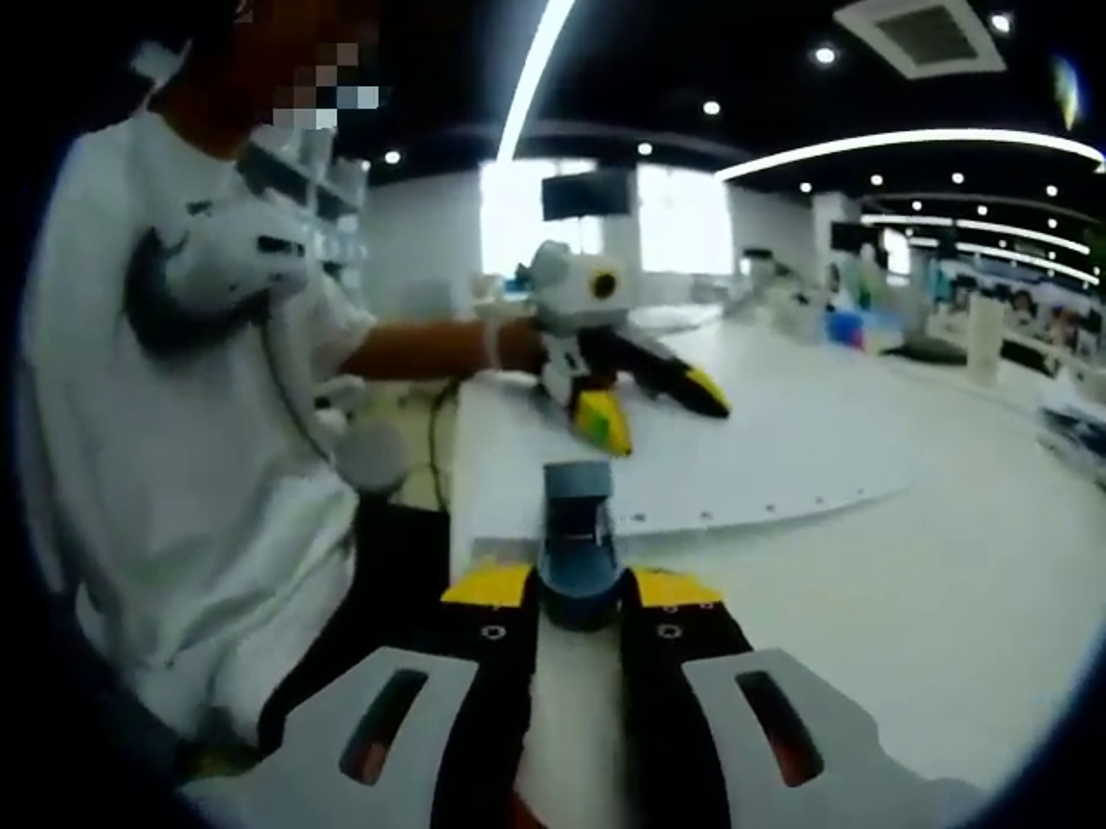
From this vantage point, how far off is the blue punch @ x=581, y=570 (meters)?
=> The depth is 0.108m.
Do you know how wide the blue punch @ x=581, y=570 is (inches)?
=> 1.0in wide.
